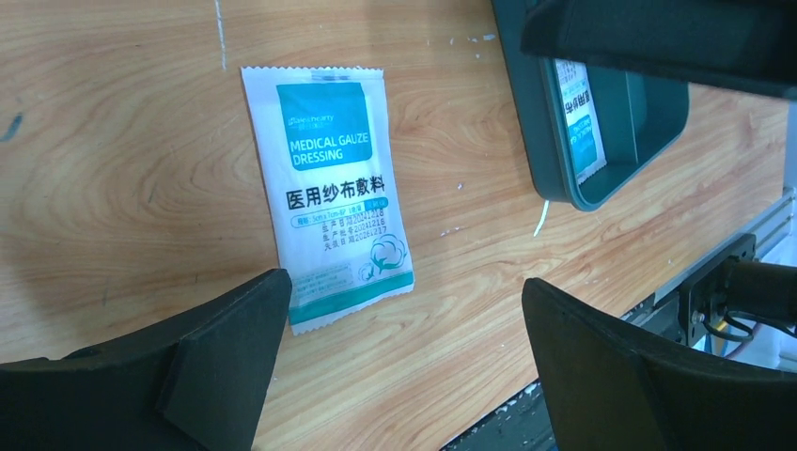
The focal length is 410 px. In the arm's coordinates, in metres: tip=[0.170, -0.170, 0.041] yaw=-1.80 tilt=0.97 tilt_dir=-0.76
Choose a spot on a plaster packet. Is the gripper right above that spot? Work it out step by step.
Plaster packet: at (317, 107)
Where the gripper would land: (359, 266)
Offset right in the image: about -0.020 m
Offset up in the image: about 0.064 m
Image right, in the arm's axes = (cos(yaw), sin(yaw)) = (cos(-1.80), sin(-1.80)) = (-0.227, -0.974)
Image up, in the arm's axes = (-sin(yaw), cos(yaw)) = (0.974, -0.227)
Move = offset right * image right + offset up * image up = -0.020 * (-0.227, -0.974) + 0.064 * (0.974, -0.227) = (0.067, 0.005) m
Target = tip + move = (0.170, -0.170) + (0.067, 0.005) = (0.237, -0.165) m
Length of the move = sqrt(0.067^2 + 0.005^2) = 0.067 m
Lined up (within 0.02 m)? 0.067 >= 0.02, so no
